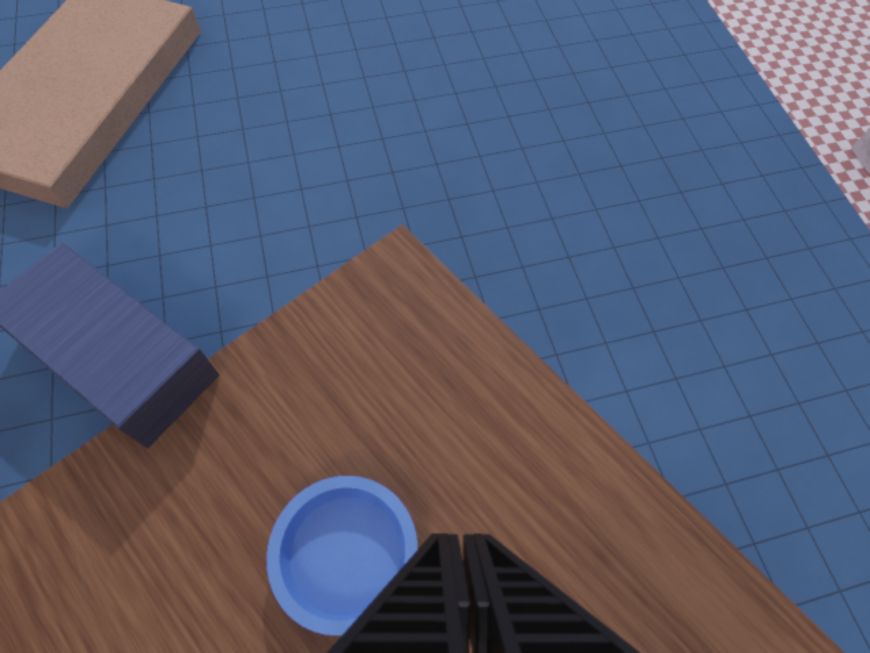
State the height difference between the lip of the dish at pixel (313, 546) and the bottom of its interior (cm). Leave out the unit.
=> 1.0
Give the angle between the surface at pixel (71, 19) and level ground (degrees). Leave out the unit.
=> 0
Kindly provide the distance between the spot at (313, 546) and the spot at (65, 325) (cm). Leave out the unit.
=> 12.3
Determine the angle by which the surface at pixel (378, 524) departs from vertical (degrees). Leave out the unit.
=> 90
